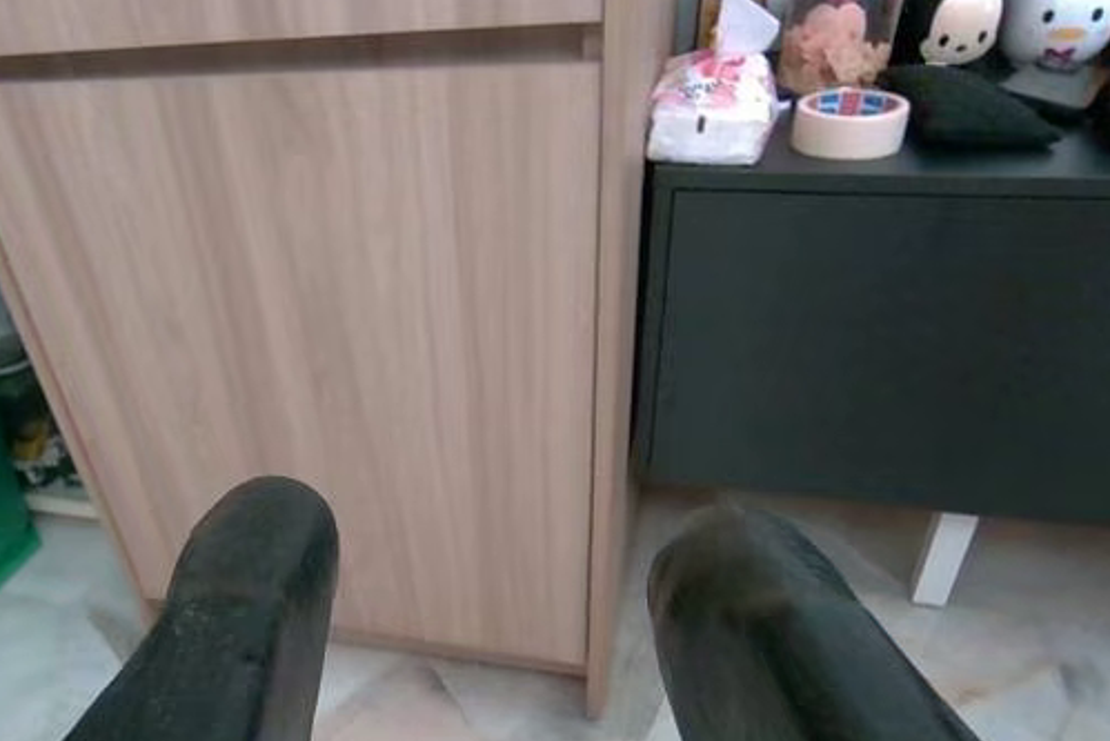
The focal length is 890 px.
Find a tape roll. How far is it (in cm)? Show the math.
Location: (848, 125)
Edges: (793, 124), (906, 124)
Size in the image = 906 - 793 = 113 px
Real size ≈ 9.0 cm
Distance from the camera = focal length * real size / size in the image = 890 * 9.0 / 113 = 70.9 cm
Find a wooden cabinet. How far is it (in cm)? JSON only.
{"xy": [314, 312], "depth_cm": 74.3}
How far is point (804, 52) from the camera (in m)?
0.845
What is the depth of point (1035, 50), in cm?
85.9
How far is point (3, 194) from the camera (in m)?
0.755
